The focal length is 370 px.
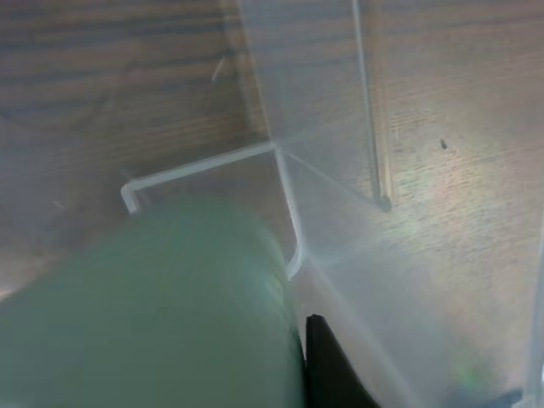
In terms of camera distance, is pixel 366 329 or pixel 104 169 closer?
pixel 104 169

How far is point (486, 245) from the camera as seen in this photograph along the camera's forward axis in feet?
0.751

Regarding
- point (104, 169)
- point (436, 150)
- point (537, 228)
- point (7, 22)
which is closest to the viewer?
point (7, 22)

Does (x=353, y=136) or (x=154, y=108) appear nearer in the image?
(x=154, y=108)

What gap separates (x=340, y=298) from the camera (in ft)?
0.724

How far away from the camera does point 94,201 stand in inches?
6.56

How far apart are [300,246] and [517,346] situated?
22.2 cm

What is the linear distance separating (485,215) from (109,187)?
211mm

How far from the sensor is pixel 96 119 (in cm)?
15.4

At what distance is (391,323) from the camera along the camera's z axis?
0.783ft

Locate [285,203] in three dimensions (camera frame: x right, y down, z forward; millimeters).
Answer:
(7, 0, 186)

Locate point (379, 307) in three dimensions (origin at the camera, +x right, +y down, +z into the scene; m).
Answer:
(0.069, 0.066, 0.230)

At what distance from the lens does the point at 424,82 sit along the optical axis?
0.176 m

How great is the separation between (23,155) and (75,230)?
1.46 inches

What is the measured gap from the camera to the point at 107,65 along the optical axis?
147 mm

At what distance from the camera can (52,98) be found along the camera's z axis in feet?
0.485

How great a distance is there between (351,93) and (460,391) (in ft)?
0.872

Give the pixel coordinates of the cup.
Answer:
[143,317]
